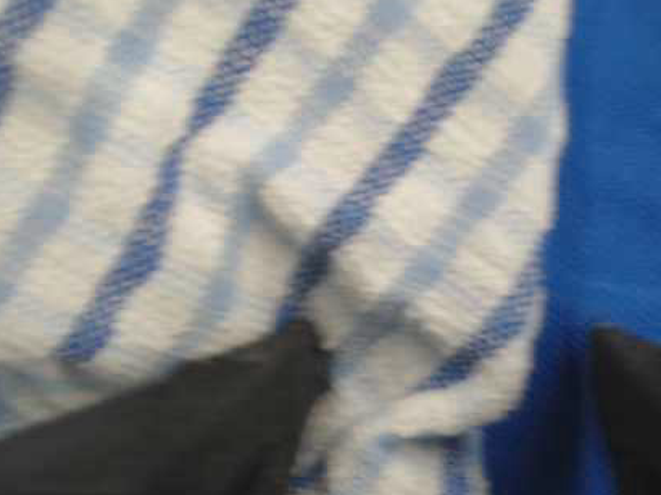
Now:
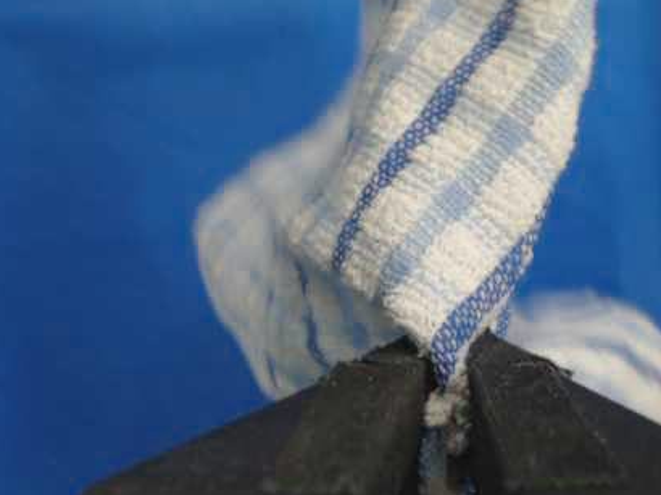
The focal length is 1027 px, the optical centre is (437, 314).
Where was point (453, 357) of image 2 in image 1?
moved
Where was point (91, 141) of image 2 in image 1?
out of view
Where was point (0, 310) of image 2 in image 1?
out of view
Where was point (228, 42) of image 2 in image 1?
out of view
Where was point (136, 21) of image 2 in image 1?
out of view
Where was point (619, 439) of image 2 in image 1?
on the gripper
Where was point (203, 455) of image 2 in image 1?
on the gripper
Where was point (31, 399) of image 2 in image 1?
out of view
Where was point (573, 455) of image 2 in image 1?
on the gripper
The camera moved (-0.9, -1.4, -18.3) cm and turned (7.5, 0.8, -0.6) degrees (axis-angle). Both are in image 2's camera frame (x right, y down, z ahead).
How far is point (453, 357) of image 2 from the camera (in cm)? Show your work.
Match in image 1: it moved, so can't triangulate
Depth by eye ≈ 13.2 cm
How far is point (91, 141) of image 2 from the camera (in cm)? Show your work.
Match in image 1: out of view, so can't triangulate
Depth by eye ≈ 37.6 cm
